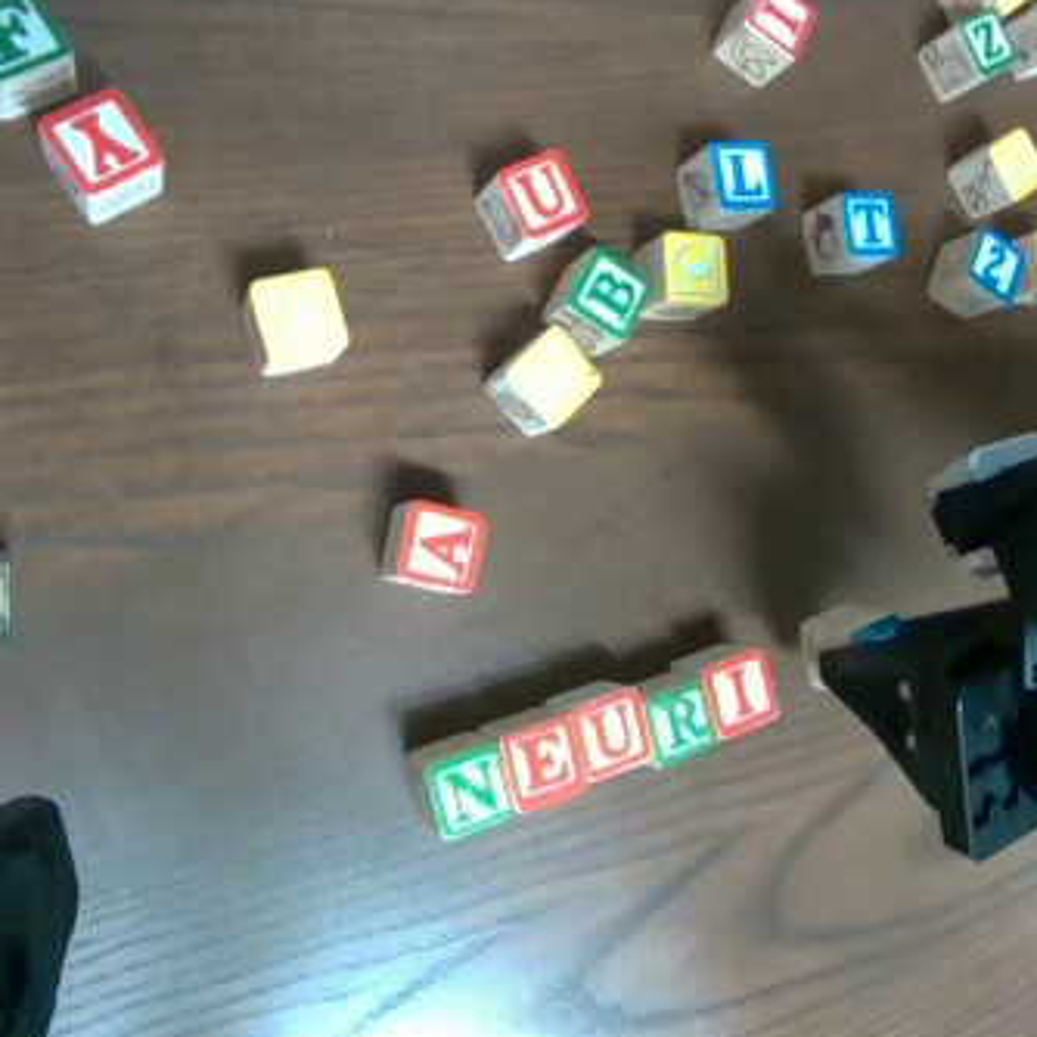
Which side of the image centre has room free of the blue-faced cube at pixel 852,225, right or left?
left
Once the picture is given a quarter turn to the right, is the yellow cube at pixel 293,318 positioned lower or higher than the blue-faced cube at pixel 852,225?
higher
Left or right: which direction should I push the yellow cube at pixel 293,318 to close its gap with the photo's centre line?
right
